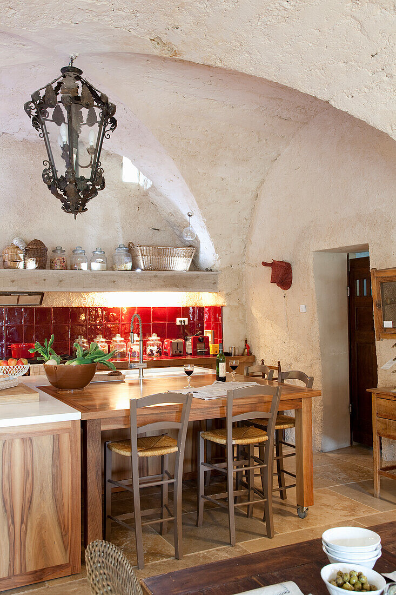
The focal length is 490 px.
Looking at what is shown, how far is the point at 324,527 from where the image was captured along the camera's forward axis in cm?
344

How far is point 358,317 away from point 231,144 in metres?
2.41

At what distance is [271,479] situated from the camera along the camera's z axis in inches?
134

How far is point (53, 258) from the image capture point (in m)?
6.01

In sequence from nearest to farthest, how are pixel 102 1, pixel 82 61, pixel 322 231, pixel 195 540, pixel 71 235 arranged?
pixel 102 1, pixel 195 540, pixel 82 61, pixel 322 231, pixel 71 235

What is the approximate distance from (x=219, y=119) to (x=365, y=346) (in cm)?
292

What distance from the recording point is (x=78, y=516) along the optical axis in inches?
112

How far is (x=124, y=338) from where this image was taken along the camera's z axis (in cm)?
650

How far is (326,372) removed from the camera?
5414mm

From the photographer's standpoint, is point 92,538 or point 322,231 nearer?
point 92,538

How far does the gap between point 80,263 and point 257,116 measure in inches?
106

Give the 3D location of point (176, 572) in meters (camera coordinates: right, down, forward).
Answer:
(-0.06, 0.81, 1.46)

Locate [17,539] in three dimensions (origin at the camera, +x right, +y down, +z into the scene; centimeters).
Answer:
(-98, 131, 268)

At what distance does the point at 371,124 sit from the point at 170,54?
129 cm

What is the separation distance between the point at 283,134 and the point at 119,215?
95.0 inches

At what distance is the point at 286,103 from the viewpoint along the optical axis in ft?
16.2

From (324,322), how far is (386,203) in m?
1.49

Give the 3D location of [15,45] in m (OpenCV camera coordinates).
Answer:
(-1.26, -1.73, 3.40)

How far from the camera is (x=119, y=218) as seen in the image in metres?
6.64

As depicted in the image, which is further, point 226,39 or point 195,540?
point 195,540

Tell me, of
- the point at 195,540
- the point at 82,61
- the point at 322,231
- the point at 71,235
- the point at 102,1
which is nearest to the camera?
the point at 102,1

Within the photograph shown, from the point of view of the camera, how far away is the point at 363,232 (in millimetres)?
4793

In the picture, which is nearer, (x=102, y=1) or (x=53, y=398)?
(x=102, y=1)
